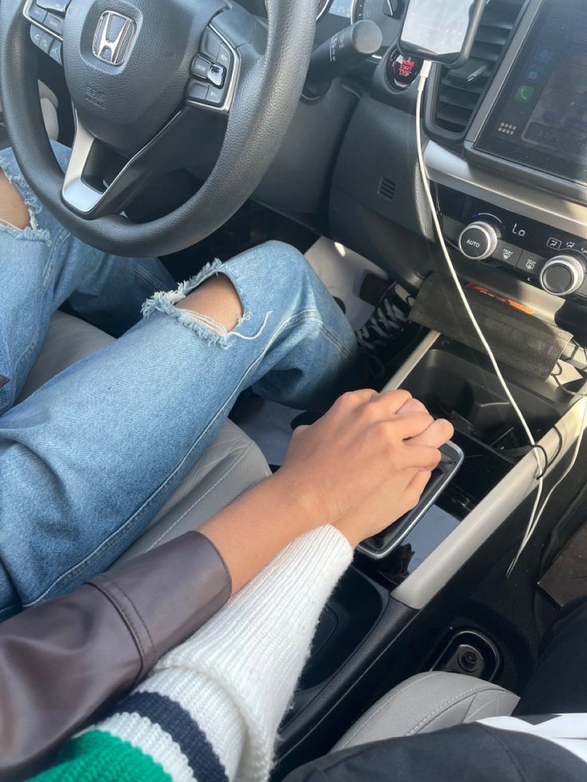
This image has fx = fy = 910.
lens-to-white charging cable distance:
90.2 centimeters
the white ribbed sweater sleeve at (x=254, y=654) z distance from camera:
60.5 centimeters
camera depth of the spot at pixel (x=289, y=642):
62.8 centimeters
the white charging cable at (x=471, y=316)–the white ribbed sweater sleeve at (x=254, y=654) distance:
43.9 centimeters
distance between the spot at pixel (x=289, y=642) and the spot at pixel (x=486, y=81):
51.1 centimeters
